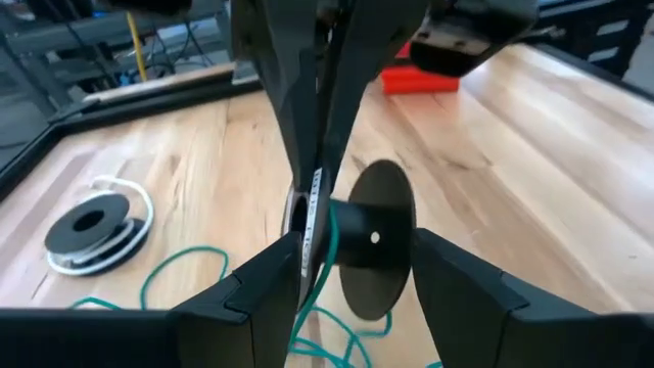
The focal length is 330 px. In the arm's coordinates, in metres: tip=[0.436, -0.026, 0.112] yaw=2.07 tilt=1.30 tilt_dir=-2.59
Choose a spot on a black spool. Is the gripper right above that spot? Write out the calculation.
Black spool: at (370, 250)
Going straight down, the gripper lands at: (370, 299)
Offset right in the picture ≈ 0.003 m
Offset up in the picture ≈ 0.014 m
Picture right, in the arm's axes = (cos(yaw), sin(yaw)) = (cos(2.07), sin(2.07)) = (-0.479, 0.878)
Picture up, in the arm's axes = (-sin(yaw), cos(yaw)) = (-0.878, -0.479)
Move = offset right × picture right + offset up × picture up = 0.003 × (-0.479, 0.878) + 0.014 × (-0.878, -0.479) = (-0.014, -0.004) m
Goal = tip + move = (0.436, -0.026) + (-0.014, -0.004) = (0.422, -0.030) m
Length of the move = √((-0.014)² + (-0.004)²) = 0.015 m
Lined up (within 0.02 m)? 0.015 < 0.02, so yes
